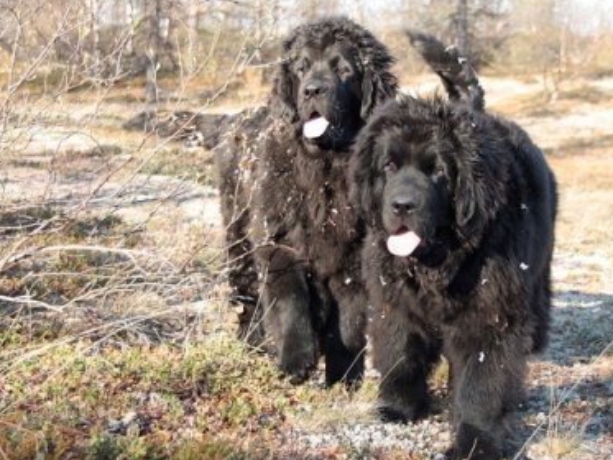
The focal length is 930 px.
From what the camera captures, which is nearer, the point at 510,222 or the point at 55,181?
the point at 510,222

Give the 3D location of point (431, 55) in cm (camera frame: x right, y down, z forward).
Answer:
(81, -113, 605)

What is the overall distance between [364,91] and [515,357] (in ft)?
6.27

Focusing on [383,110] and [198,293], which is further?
[198,293]

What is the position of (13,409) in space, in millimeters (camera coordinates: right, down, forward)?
(-1275, 791, 4175)

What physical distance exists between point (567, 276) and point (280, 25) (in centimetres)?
562

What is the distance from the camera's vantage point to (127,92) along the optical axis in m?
6.35

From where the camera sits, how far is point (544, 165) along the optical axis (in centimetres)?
590

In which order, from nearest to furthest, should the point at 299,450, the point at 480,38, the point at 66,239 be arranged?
the point at 299,450, the point at 66,239, the point at 480,38

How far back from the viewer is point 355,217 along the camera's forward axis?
212 inches

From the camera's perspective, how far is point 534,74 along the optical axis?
155 feet

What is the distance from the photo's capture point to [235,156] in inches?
261

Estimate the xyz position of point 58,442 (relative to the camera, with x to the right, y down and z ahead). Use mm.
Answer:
(-980, 846, 3761)

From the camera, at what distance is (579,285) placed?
9.28 m

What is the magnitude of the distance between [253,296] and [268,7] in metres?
2.19

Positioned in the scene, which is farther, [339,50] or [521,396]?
[339,50]

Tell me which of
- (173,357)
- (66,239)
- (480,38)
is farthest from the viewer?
(480,38)

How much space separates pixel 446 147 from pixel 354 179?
543 mm

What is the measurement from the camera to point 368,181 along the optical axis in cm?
489

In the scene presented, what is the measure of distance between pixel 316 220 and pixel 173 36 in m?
1.49

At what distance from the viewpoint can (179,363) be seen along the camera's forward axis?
5.27 metres

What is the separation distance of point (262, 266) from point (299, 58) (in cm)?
128

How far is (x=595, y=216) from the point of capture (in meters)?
15.4
